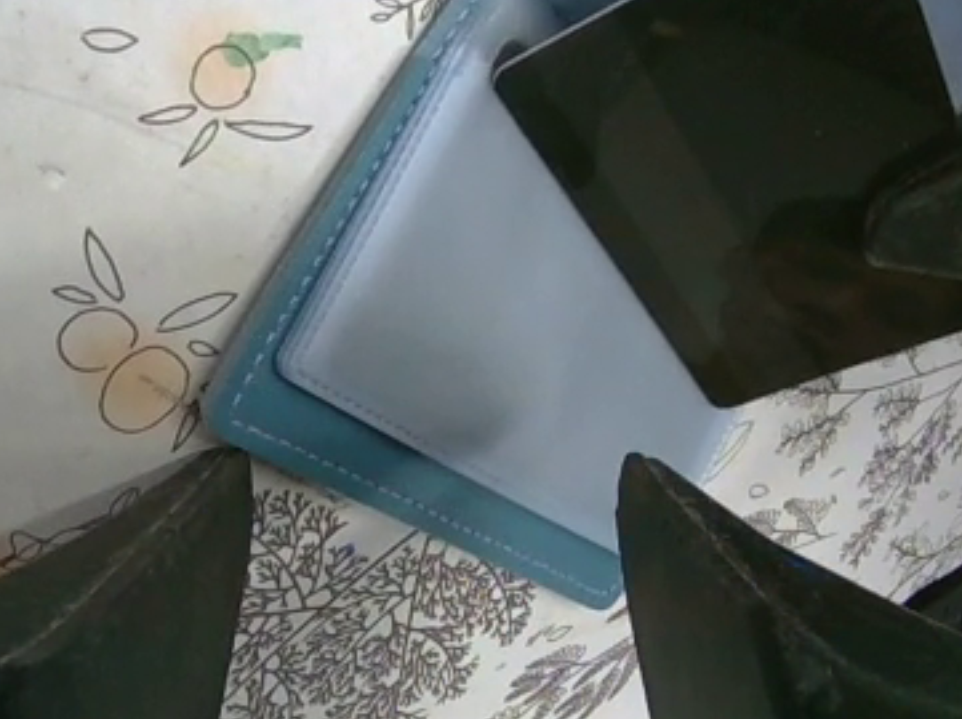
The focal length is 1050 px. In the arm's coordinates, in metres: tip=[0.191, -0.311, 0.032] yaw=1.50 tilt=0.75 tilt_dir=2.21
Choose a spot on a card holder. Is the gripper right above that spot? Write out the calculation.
Card holder: at (491, 318)
Spot straight below the gripper: (408, 463)
Error right in the image ≈ 0.014 m
Error up in the image ≈ 0.020 m
Image right, in the arm's axes = (cos(yaw), sin(yaw)) = (cos(1.50), sin(1.50)) = (0.071, 0.997)
Image up, in the arm's axes = (-sin(yaw), cos(yaw)) = (-0.997, 0.071)
Move = error right · image right + error up · image up = 0.014 · (0.071, 0.997) + 0.020 · (-0.997, 0.071) = (-0.019, 0.015) m
New position = tip + move = (0.191, -0.311) + (-0.019, 0.015) = (0.172, -0.296) m
Length of the move = √((-0.019)² + 0.015²) = 0.024 m
Lined up (within 0.02 m)? 0.024 ≥ 0.02, so no
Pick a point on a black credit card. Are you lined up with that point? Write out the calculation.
Black credit card: at (744, 145)
Spot straight below the gripper: (408, 463)
Error right in the image ≈ 0.049 m
Error up in the image ≈ 0.044 m
Image right, in the arm's axes = (cos(yaw), sin(yaw)) = (cos(1.50), sin(1.50)) = (0.071, 0.997)
Image up, in the arm's axes = (-sin(yaw), cos(yaw)) = (-0.997, 0.071)
Move = error right · image right + error up · image up = 0.049 · (0.071, 0.997) + 0.044 · (-0.997, 0.071) = (-0.040, 0.052) m
New position = tip + move = (0.191, -0.311) + (-0.040, 0.052) = (0.151, -0.259) m
Length of the move = √((-0.040)² + 0.052²) = 0.066 m
Lined up (within 0.02 m)? 0.066 ≥ 0.02, so no
